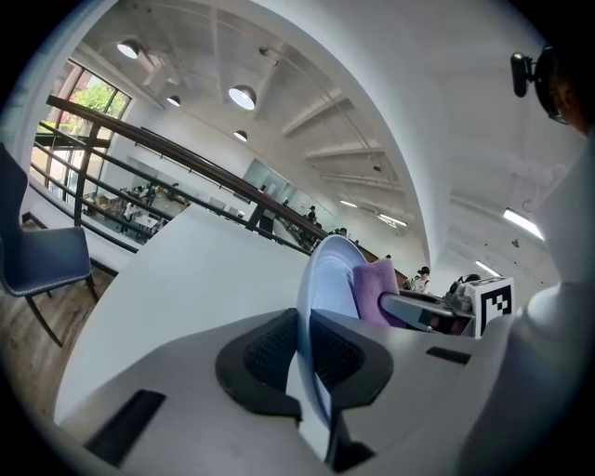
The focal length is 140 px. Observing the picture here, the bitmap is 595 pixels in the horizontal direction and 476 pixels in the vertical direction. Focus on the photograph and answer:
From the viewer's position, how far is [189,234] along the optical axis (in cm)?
43.0

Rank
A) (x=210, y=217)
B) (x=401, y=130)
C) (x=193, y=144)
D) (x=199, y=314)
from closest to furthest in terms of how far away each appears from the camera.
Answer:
1. (x=199, y=314)
2. (x=210, y=217)
3. (x=401, y=130)
4. (x=193, y=144)

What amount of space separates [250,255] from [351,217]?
667.4cm

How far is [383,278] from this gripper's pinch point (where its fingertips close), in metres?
0.14

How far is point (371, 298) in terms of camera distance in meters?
0.18

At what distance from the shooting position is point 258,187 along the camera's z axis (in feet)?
20.68

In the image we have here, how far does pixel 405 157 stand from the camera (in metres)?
1.27

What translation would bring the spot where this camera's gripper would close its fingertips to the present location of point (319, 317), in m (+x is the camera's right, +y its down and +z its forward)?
(0.008, 0.001, -0.017)

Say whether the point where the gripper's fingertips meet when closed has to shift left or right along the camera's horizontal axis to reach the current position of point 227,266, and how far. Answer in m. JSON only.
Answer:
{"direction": "left", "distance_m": 0.240}

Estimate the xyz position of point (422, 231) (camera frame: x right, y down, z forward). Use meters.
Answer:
(2.751, -0.199, 2.497)

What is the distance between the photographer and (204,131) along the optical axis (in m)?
4.10

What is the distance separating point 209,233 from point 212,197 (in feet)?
20.43

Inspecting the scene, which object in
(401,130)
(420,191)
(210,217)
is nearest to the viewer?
(210,217)

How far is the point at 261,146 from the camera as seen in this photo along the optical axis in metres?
5.38

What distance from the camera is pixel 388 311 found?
0.542 ft

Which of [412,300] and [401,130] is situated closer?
[412,300]

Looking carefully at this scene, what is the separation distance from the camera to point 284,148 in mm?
5745

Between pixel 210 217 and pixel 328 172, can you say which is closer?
pixel 210 217

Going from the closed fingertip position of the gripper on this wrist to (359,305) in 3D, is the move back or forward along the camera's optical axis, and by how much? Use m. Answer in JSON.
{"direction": "forward", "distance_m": 0.082}

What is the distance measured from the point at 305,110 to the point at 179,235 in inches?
198.44

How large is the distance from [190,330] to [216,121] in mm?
6994

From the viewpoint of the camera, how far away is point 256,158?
5539 mm

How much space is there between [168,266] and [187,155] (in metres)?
0.73

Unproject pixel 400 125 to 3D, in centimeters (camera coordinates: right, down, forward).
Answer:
(110.7, -125.2, 105.4)

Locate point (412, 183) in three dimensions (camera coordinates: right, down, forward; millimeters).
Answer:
(1566, -784, 1528)

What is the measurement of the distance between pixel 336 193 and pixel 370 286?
7.77 metres
